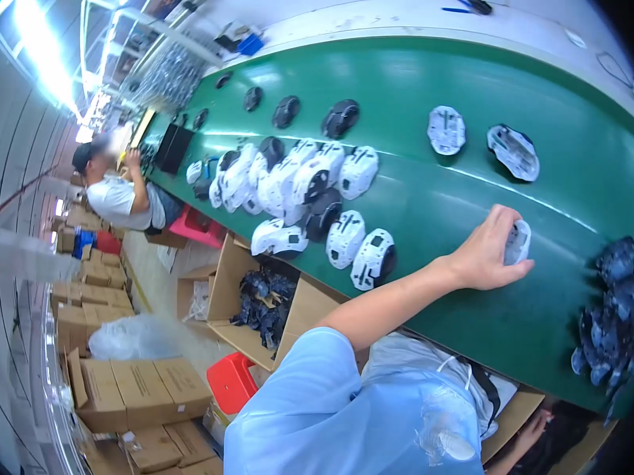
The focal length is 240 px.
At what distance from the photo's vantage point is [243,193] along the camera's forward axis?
24.07 inches

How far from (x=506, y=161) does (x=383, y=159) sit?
10.31 inches

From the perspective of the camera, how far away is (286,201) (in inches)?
21.26

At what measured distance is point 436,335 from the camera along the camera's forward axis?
385 mm

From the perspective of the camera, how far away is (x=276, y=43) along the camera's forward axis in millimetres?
765

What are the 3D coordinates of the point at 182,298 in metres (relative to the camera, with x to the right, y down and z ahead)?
(-1.065, 0.487, 1.685)

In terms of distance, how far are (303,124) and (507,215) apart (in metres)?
1.380

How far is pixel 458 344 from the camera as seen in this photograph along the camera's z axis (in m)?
0.361

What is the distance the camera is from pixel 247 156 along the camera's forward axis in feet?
2.095

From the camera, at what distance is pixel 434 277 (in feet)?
1.023

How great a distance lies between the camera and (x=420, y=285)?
0.317 m

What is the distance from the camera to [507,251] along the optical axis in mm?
299

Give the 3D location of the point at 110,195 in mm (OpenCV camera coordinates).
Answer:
(-1075, -222, 920)

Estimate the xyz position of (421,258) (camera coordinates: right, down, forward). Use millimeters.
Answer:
(193, 38, 420)

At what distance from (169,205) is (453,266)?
1.466 metres

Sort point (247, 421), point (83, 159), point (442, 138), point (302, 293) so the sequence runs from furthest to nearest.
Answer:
point (83, 159) → point (302, 293) → point (442, 138) → point (247, 421)

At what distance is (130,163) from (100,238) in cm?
319.2

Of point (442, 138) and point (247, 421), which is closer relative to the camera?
point (247, 421)

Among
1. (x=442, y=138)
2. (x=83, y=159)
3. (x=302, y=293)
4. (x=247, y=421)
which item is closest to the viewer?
(x=247, y=421)

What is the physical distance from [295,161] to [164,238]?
1867 mm

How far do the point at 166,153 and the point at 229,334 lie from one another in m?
0.832

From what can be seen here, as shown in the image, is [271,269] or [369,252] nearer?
[369,252]
